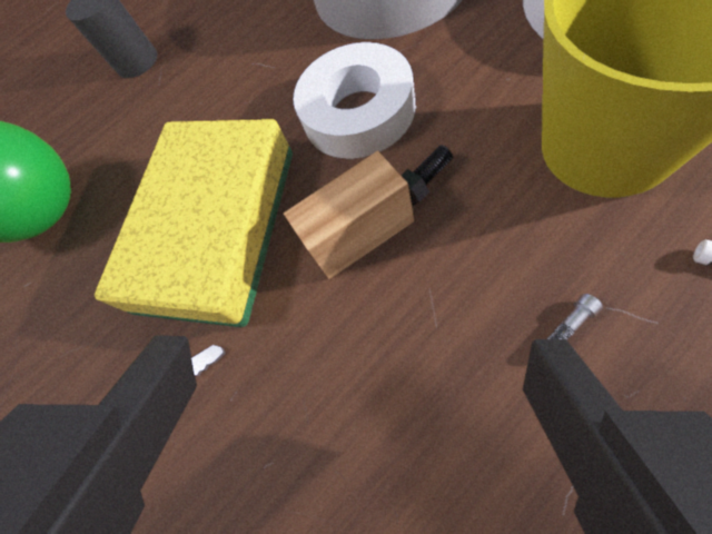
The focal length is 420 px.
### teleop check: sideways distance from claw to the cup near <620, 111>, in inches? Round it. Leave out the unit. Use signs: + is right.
3

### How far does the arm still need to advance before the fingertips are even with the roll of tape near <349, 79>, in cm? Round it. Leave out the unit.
16

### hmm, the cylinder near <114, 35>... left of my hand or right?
left

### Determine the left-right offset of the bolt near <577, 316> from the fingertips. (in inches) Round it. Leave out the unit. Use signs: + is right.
3

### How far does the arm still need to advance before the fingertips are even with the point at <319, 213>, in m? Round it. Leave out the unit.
0.07

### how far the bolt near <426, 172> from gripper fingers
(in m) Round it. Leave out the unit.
0.11

